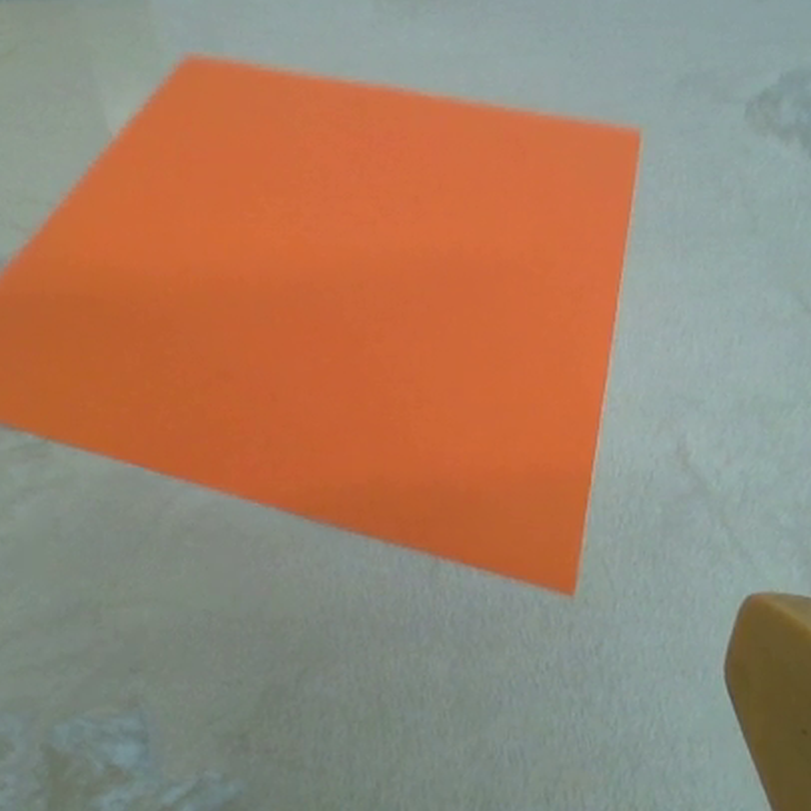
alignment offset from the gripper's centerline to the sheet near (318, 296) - Left: 0.5 centimetres / down: 2.2 centimetres.
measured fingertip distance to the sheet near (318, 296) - 16.4 centimetres.
